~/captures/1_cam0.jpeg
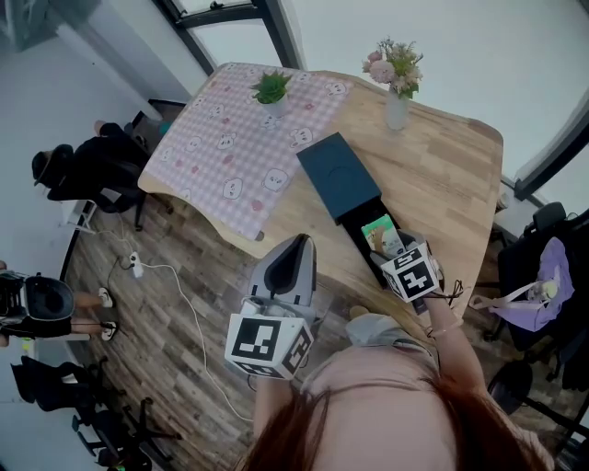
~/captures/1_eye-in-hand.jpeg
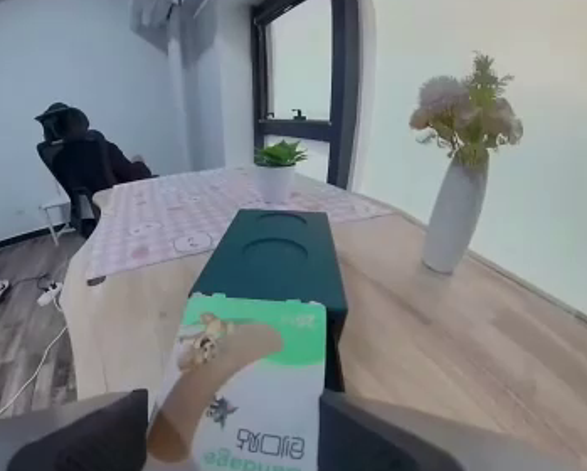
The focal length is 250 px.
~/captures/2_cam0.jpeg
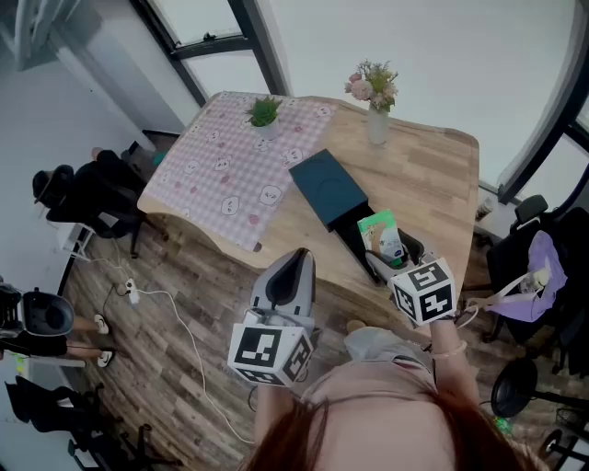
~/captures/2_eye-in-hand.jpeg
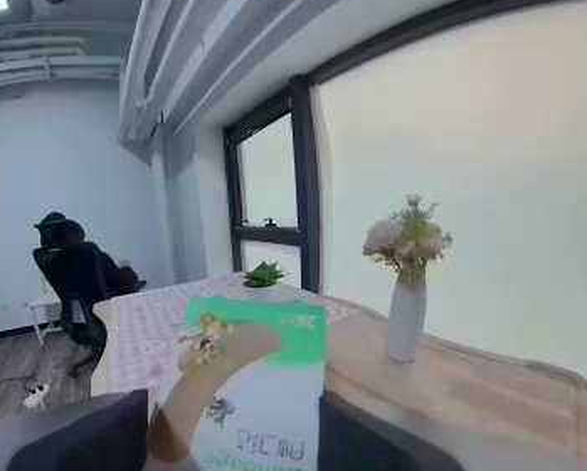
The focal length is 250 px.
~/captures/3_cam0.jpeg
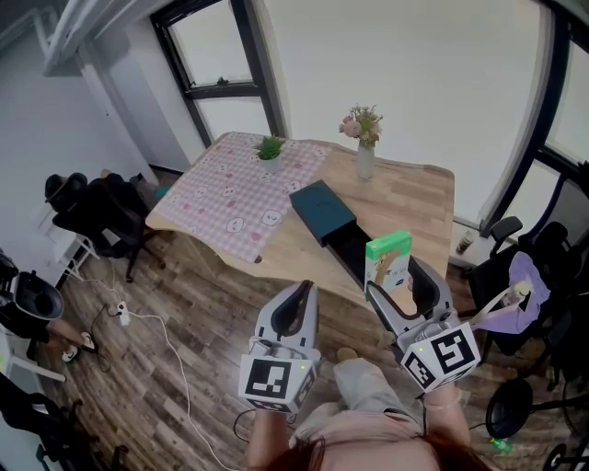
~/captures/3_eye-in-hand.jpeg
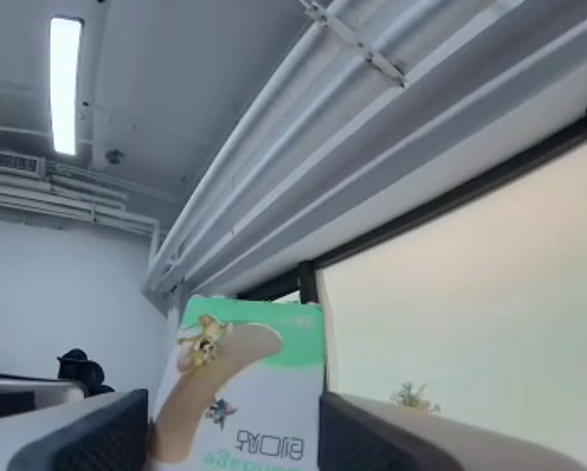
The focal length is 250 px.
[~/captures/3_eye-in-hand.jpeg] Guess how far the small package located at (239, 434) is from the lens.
Roughly 7.6 centimetres.
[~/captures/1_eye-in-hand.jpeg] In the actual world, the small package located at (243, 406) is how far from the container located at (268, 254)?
roughly 22.5 centimetres
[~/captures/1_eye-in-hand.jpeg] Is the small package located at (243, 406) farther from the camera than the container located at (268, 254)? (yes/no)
No
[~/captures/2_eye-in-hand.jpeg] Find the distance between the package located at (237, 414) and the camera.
Close to 8.1 centimetres.
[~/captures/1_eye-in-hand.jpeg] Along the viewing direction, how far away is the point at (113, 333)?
Close to 24.0 centimetres.
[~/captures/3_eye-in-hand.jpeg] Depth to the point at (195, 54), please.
It's roughly 172.3 centimetres from the lens.
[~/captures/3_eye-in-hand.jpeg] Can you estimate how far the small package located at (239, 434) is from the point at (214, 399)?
1.7 centimetres
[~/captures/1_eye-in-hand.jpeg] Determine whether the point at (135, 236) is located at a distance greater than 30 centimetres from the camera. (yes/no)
Yes
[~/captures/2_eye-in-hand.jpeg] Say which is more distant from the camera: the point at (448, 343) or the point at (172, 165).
The point at (172, 165), I'd say.
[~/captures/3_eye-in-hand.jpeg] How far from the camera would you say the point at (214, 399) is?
Close to 8.3 centimetres.
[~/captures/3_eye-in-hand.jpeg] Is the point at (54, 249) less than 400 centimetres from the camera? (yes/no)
Yes
